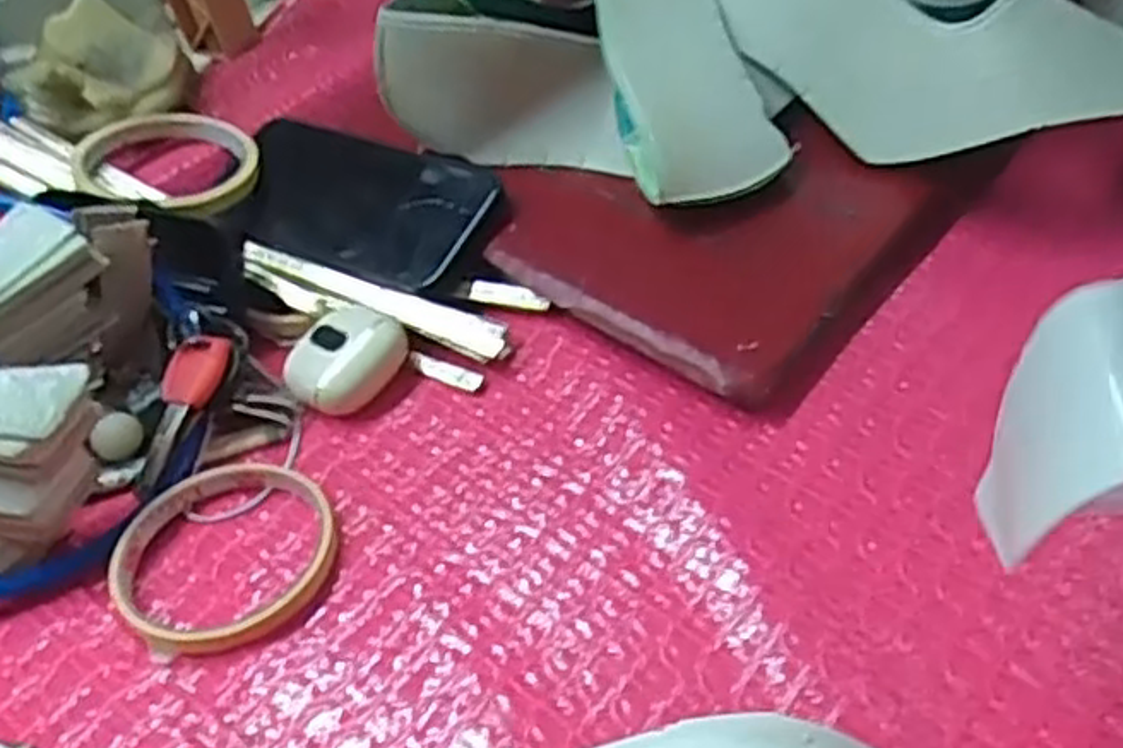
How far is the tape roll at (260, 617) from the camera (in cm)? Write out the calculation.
Endpoints: (109, 561), (336, 559)
Physical size ≈ 9.0 cm
Apparent size = sqrt((336 - 109)^2 + (561 - 559)^2) = 227 px
Focal length ≈ 1050 px
Distance = focal length * physical size / apparent size = 1050 * 9.0 / 227 = 41.6 cm
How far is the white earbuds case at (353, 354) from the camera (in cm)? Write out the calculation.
Endpoints: (385, 315), (304, 405)
Physical size ≈ 5.5 cm
Apparent size = sqrt((385 - 304)^2 + (405 - 315)^2) = 121 px
Distance = focal length * physical size / apparent size = 1050 * 5.5 / 121 = 47.7 cm
